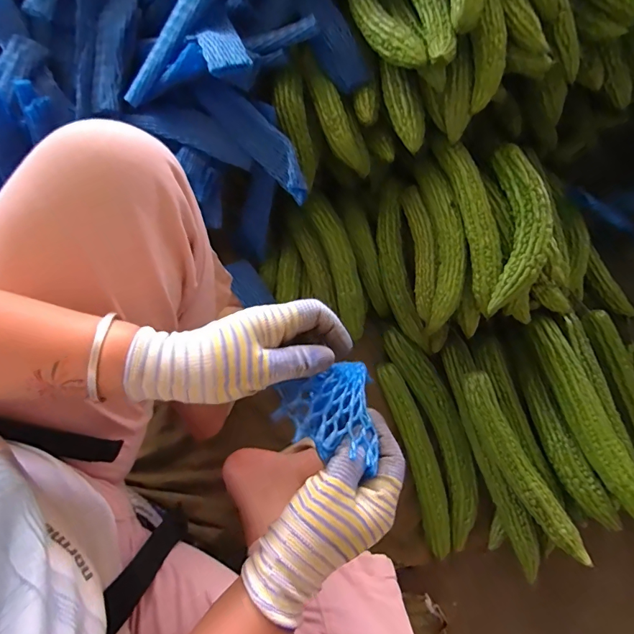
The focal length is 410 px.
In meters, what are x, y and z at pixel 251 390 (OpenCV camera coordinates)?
(-0.046, 0.051, 0.282)

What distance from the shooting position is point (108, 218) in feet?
1.077

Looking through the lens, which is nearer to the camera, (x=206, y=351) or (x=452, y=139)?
(x=206, y=351)

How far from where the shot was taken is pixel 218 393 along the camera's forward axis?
10.94 inches

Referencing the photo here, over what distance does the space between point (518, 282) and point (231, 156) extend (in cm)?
43.5

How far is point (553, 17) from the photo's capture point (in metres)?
0.517

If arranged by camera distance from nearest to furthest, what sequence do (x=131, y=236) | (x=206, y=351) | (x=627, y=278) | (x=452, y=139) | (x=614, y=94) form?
(x=206, y=351) → (x=131, y=236) → (x=452, y=139) → (x=614, y=94) → (x=627, y=278)

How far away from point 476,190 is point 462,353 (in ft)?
0.841

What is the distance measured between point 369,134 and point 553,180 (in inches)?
12.79

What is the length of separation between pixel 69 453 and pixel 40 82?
601 millimetres

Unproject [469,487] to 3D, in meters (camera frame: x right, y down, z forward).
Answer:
(0.227, 0.253, 0.606)

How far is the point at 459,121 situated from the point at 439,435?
0.459 meters

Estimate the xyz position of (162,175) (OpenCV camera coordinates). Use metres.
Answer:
(-0.126, -0.115, 0.332)

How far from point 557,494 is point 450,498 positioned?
5.63 inches

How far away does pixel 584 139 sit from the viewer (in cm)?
79.1

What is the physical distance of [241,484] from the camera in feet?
1.787

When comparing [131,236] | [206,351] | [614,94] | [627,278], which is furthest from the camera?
[627,278]

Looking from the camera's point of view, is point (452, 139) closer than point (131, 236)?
No

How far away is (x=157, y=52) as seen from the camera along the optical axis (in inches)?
22.68

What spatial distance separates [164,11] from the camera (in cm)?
61.2

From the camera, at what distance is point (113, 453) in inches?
15.16

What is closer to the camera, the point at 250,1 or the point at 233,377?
the point at 233,377

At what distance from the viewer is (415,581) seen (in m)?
0.593
